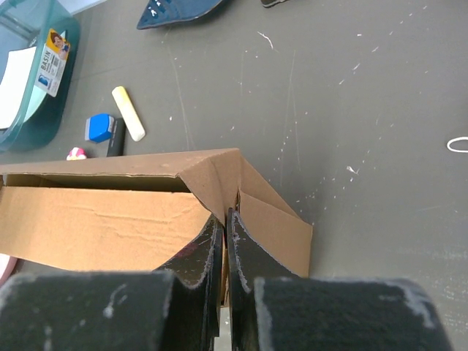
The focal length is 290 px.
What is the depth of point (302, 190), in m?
0.32
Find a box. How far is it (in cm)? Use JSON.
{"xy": [112, 213], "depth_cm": 19.3}
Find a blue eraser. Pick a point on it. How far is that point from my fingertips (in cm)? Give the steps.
Where the fingertips would meet: at (226, 217), depth ≈ 14.9 cm
Blue eraser: at (98, 131), depth ≈ 48.3 cm
Forward = object depth − fingertip depth = 48.3 − 14.9 = 33.4 cm
Right of the fingertips ≈ -22.6 cm
Down from the fingertips ≈ -9.8 cm
Straight-line distance = √(forward² + right² + down²) = √(33.4² + (-22.6)² + (-9.8)²) = 41.5 cm
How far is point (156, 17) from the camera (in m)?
0.48
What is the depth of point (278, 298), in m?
0.03
